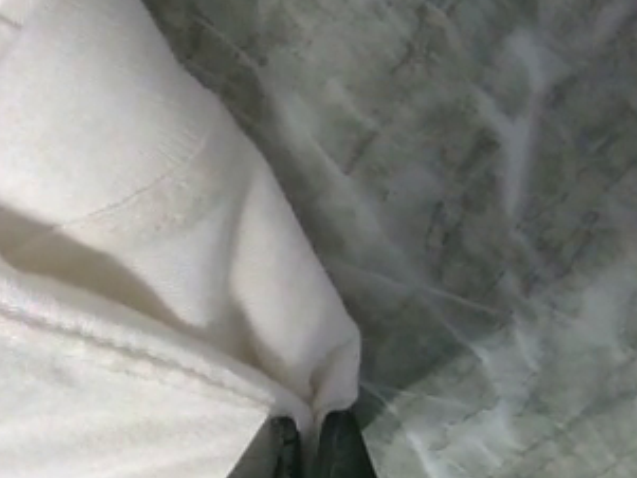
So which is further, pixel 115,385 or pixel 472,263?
Pixel 115,385 is further.
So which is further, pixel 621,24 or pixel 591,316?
Pixel 591,316 is further.
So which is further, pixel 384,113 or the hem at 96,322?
The hem at 96,322 is further.
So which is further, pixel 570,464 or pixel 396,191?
Pixel 570,464 is further.
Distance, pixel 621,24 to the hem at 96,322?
My estimate is 8.8cm.
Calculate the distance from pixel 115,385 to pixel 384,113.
7.0cm or so.
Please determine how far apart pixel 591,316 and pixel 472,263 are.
Approximately 2.1cm.
